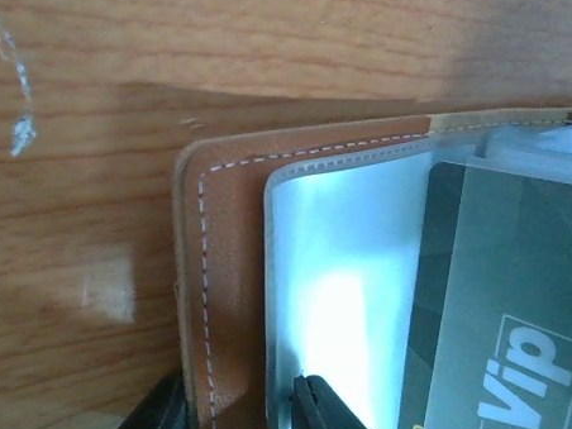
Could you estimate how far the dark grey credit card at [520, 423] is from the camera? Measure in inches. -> About 3.8 in.
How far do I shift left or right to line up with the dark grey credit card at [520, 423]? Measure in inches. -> Right: 2.2 in.
